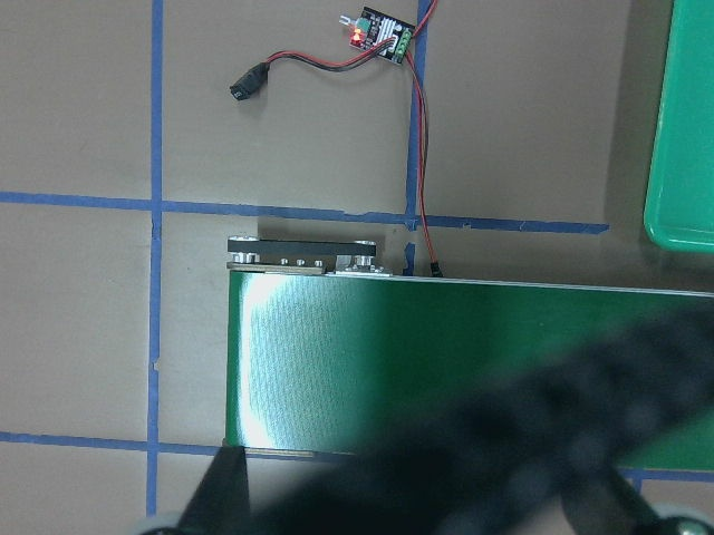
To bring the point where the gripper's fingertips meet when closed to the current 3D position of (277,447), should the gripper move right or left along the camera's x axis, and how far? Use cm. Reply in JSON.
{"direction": "left", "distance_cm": 8.2}

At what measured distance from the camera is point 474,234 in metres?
0.485

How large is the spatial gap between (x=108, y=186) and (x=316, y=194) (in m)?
0.195

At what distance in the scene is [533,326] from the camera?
0.418 m

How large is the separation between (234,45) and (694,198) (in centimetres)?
44.5

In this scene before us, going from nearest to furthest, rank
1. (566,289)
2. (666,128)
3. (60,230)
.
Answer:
(566,289) → (666,128) → (60,230)

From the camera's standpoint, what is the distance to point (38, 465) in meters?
0.517

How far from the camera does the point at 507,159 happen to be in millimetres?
478

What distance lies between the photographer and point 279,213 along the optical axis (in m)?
0.485

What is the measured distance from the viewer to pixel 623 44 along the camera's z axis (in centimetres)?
46.6

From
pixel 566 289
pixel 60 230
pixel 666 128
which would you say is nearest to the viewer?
pixel 566 289

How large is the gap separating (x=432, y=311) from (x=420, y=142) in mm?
162

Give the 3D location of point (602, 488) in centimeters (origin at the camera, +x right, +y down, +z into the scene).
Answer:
(5.7, 5.1, 12.0)

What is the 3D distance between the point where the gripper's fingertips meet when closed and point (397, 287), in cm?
26.1

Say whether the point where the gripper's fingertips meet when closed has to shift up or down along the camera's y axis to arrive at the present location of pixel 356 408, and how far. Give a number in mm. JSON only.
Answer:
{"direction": "down", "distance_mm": 58}

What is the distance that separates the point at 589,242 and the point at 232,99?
357mm

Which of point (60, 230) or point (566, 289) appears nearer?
point (566, 289)

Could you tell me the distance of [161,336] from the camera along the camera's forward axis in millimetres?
500

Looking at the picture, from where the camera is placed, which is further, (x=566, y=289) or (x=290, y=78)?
(x=290, y=78)

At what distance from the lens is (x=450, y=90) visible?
47.1 cm

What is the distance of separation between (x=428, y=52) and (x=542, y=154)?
13.9cm

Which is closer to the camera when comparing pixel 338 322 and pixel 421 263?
pixel 338 322

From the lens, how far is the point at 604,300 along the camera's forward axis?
41.6 centimetres

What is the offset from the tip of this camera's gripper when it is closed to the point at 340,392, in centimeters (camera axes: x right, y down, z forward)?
(-2.8, 4.4, 26.6)

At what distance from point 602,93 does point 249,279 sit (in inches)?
14.07

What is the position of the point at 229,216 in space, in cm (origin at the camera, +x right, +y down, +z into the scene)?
(-12.3, -5.0, 48.6)

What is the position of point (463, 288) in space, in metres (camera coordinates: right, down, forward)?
(0.083, 0.015, 0.416)
